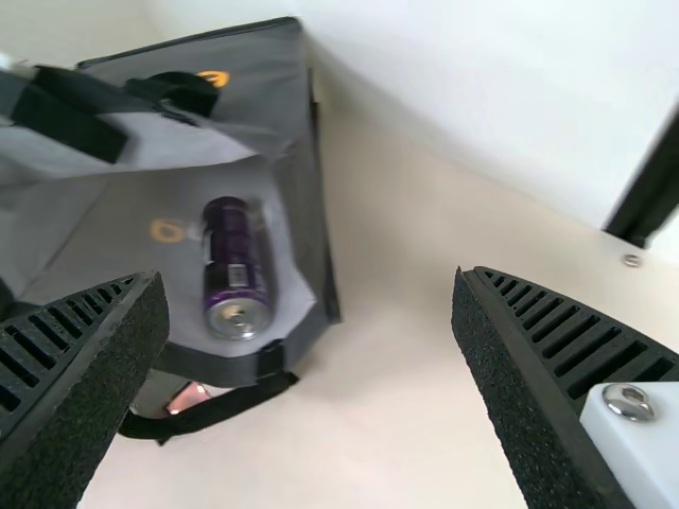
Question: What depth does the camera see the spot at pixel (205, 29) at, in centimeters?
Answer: 68.0

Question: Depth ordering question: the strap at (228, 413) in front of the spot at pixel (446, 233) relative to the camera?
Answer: Yes.

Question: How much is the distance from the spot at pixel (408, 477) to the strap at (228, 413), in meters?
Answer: 0.167

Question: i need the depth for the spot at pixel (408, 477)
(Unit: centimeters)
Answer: 32.8

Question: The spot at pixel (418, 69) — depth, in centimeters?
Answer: 44.2

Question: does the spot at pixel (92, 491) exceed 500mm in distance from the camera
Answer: No.

